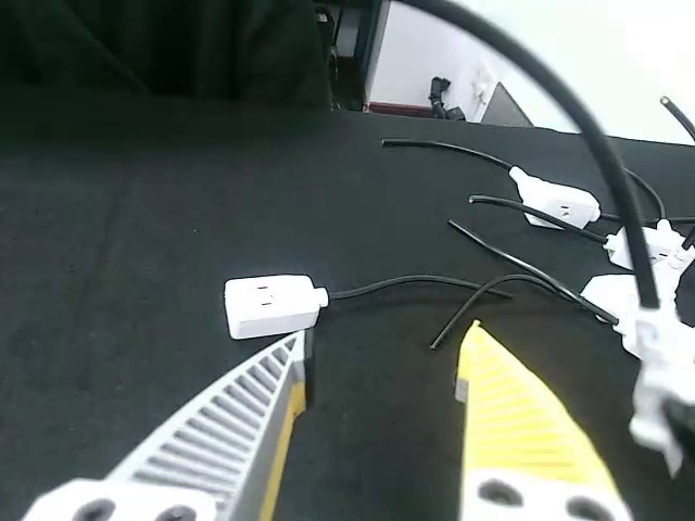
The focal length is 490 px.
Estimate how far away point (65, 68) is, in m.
0.400
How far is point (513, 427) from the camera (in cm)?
9.2
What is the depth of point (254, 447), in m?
0.089
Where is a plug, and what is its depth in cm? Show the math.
Position in the image: (276, 304)
Endpoints: (226, 310), (327, 301)
Apparent size = √((327 - 226)² + (310 - 301)²) = 101 px
Actual size ≈ 5.6 cm
Depth = focal length · actual size / apparent size = 490 · 5.6 / 101 = 27.2 cm
